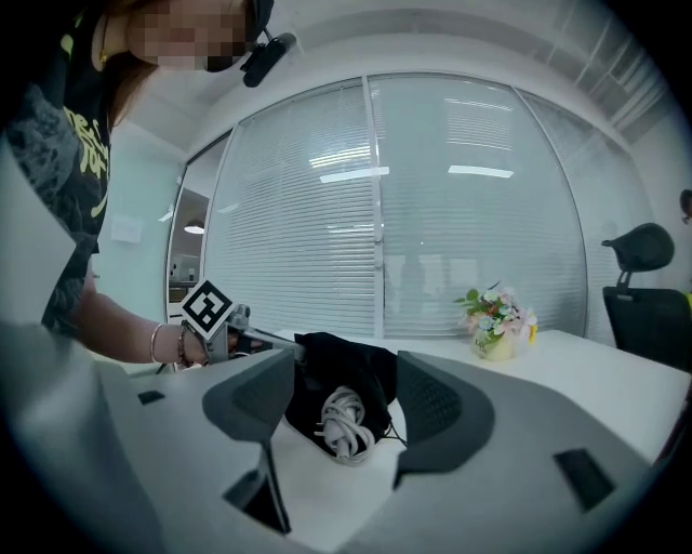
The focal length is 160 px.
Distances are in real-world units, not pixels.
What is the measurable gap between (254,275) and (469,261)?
3.145 ft

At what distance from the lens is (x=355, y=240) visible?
64.5cm

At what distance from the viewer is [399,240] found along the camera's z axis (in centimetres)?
59.7

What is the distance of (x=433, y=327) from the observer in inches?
21.58

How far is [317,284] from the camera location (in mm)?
673

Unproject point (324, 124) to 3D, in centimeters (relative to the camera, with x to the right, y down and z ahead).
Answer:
(-13.2, -86.6, 74.3)

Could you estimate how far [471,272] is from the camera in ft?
1.711

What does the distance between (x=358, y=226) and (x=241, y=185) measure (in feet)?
2.732

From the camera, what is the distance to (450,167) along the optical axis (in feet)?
1.831

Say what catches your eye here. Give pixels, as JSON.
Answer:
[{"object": "cord", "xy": [343, 424]}, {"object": "bag", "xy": [346, 368]}]

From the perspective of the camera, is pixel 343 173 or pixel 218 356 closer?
pixel 218 356

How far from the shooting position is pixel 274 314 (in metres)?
0.714

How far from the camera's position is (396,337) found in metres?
0.576

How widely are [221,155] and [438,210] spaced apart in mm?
1965

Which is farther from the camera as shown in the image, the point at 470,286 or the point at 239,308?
the point at 470,286

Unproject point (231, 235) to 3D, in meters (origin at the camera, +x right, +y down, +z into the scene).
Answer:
(-0.682, -0.230, 0.829)

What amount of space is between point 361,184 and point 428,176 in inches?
11.33

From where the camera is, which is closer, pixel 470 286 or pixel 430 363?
pixel 430 363
